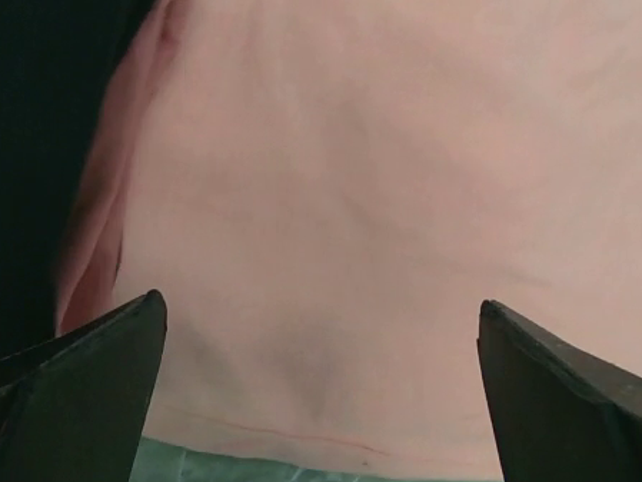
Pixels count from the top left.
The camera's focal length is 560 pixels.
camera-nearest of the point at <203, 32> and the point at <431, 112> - the point at <203, 32>
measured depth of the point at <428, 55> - 29 centimetres
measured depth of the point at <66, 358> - 10 centimetres
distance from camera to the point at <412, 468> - 29 centimetres
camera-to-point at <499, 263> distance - 31 centimetres
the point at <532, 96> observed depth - 32 centimetres
